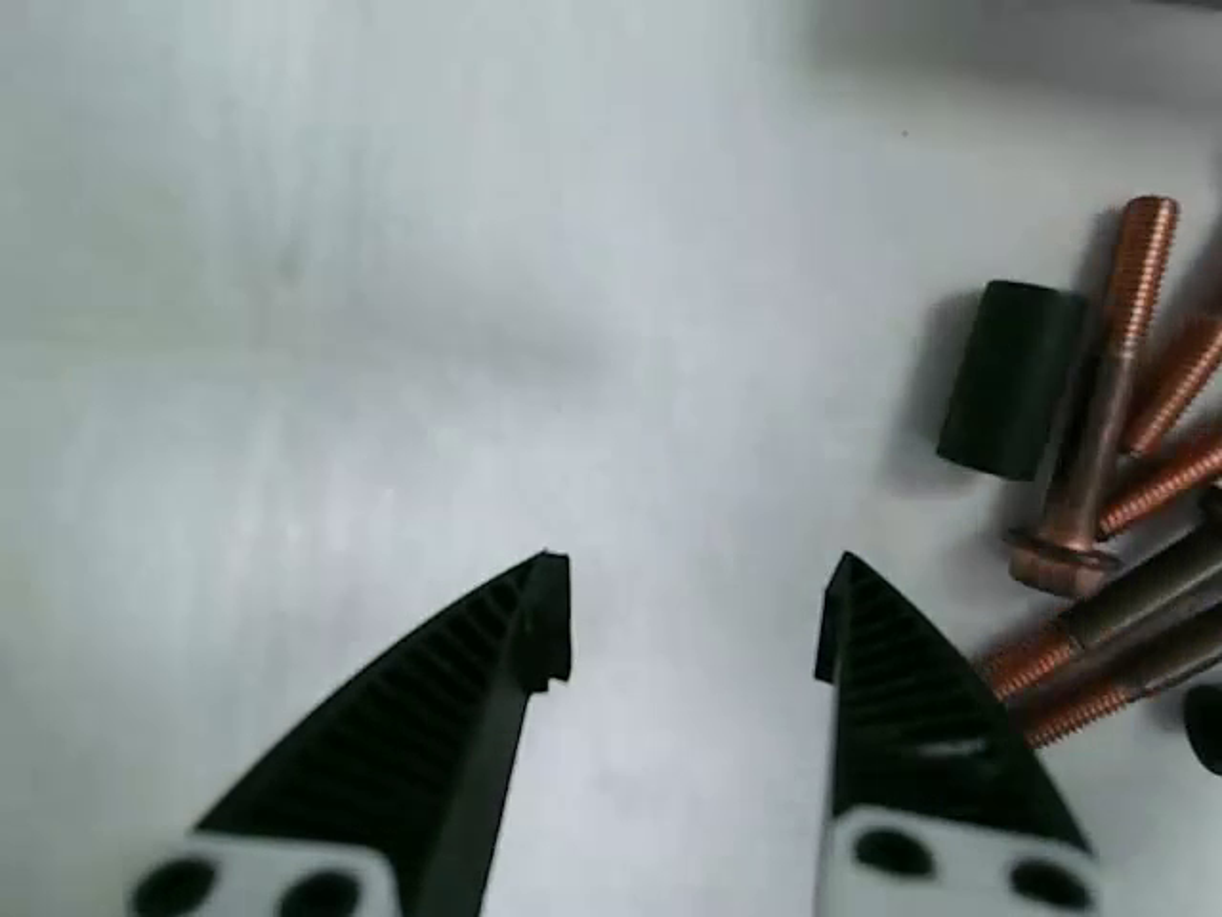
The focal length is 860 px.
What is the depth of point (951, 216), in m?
0.168
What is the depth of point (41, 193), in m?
0.171
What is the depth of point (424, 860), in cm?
7.8
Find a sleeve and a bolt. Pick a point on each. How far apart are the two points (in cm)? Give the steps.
Sleeve: at (1012, 379), depth ≈ 15.9 cm
Bolt: at (1102, 392), depth ≈ 16.4 cm
Difference across the image ≈ 1.9 cm
Depth difference = 16.4 - 15.9 = 0.5 cm
Straight-line distance = sqrt(difference across the image^2 + depth difference^2) = sqrt(1.9^2 + 0.5^2) = 2.0 cm
